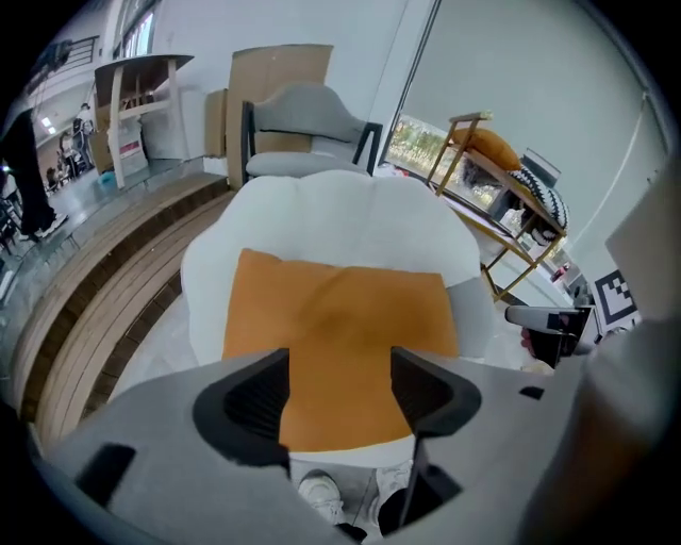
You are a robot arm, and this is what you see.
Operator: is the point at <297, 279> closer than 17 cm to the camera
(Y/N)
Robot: N
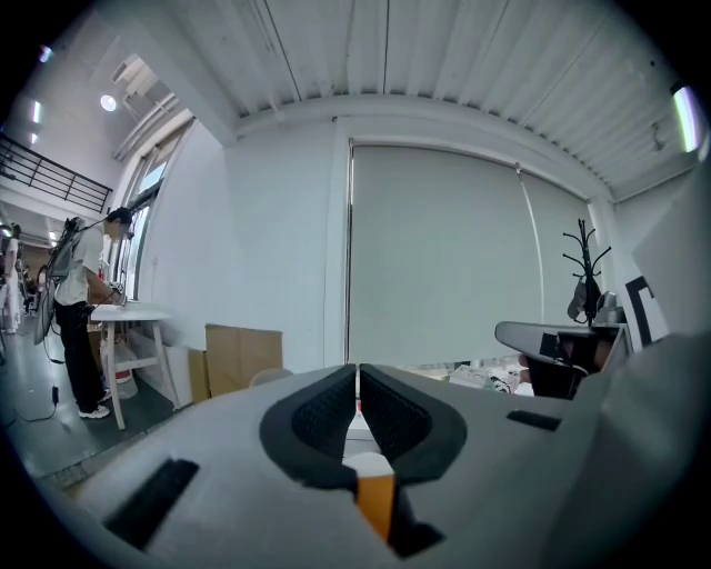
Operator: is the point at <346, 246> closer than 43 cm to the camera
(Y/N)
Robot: N
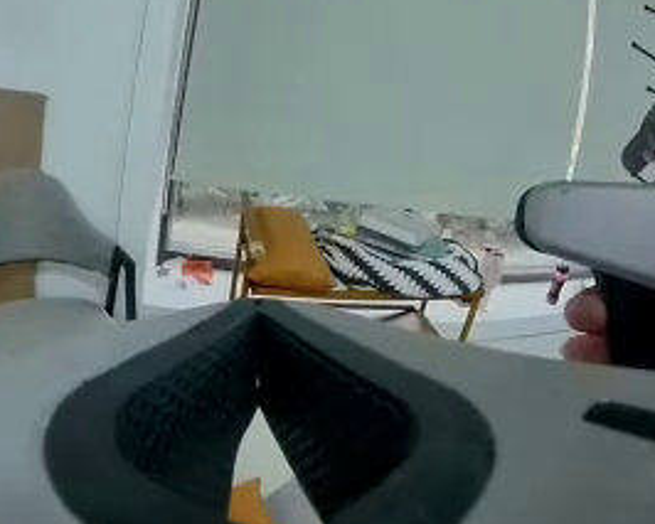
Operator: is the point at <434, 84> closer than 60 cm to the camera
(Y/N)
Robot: N
